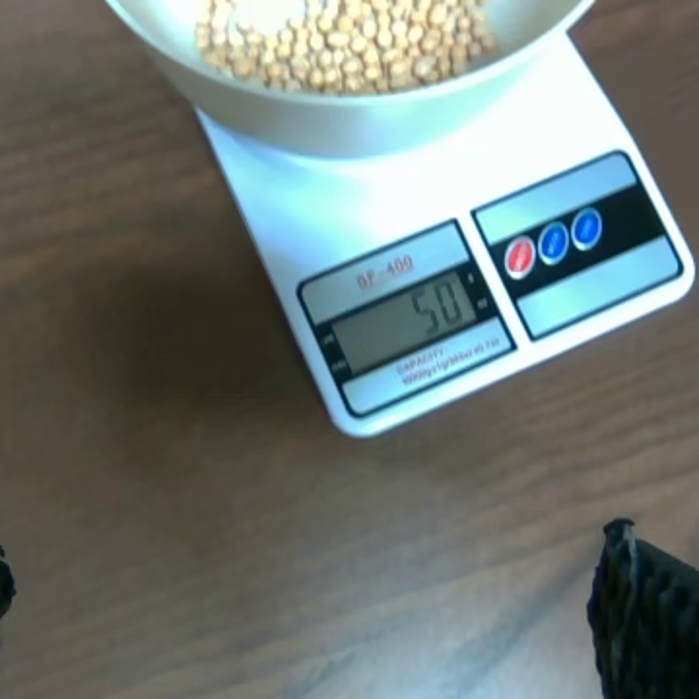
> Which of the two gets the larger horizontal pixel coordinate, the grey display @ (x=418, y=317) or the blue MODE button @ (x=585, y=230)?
the blue MODE button
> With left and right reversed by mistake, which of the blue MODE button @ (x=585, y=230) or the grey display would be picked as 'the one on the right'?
the grey display
